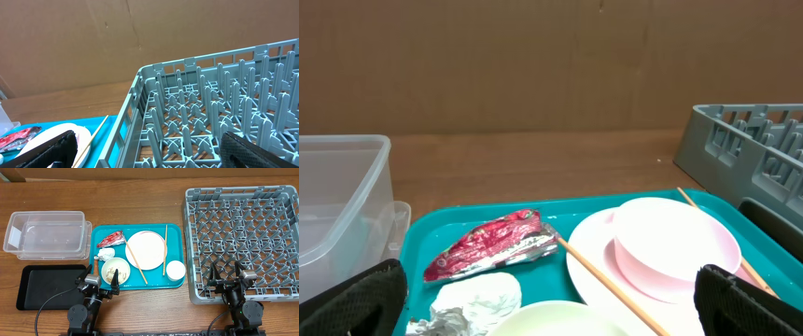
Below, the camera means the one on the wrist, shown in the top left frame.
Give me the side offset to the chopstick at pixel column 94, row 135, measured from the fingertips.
Left 123 mm.
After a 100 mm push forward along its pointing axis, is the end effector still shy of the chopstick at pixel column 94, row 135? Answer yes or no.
Yes.
